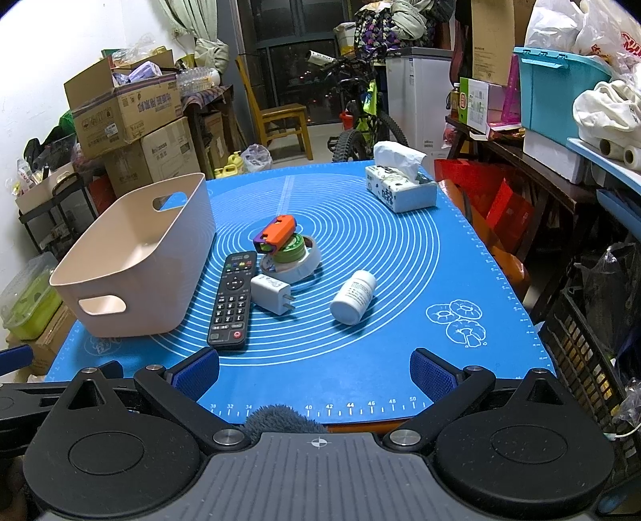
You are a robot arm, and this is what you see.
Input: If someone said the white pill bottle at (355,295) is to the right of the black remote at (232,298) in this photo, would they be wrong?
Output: no
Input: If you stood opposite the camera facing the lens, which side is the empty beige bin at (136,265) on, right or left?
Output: right
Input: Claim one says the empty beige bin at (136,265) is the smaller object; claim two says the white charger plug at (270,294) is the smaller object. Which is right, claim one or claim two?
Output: claim two
